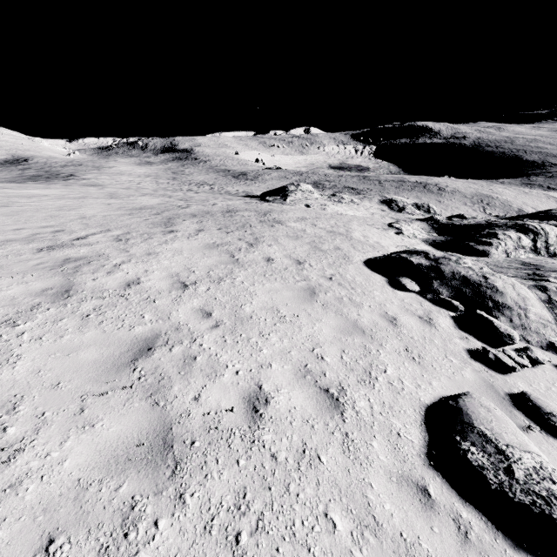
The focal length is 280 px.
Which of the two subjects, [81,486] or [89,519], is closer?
[89,519]

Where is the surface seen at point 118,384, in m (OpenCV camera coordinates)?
(-2.05, 1.36, 3.58)

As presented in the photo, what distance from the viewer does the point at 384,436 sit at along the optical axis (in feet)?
11.7

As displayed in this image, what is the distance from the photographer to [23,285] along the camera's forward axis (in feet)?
17.7

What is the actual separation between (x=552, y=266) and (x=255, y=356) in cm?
1642

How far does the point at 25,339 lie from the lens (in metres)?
4.05

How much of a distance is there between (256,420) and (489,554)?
2542 mm

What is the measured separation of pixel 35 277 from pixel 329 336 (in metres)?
6.13

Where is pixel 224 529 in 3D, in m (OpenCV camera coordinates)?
(-0.47, 2.16, 2.39)

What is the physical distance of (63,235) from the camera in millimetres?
8750

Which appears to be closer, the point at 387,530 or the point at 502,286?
the point at 387,530

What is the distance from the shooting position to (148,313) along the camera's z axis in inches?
203

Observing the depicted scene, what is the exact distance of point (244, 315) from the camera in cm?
561

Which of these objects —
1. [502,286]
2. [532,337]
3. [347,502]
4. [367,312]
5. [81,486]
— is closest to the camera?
[81,486]

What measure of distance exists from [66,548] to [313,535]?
1967 mm

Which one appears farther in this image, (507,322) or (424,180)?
(424,180)

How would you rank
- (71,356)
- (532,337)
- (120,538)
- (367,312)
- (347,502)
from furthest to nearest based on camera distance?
(532,337)
(367,312)
(71,356)
(347,502)
(120,538)

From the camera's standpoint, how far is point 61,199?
1537cm

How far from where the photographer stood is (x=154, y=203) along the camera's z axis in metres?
18.4

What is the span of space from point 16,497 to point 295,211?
2237 cm

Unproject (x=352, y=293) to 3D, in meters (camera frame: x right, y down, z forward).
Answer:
(2.04, 0.42, 7.62)

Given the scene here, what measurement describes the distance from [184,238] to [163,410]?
769 centimetres

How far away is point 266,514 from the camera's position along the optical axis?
2545mm
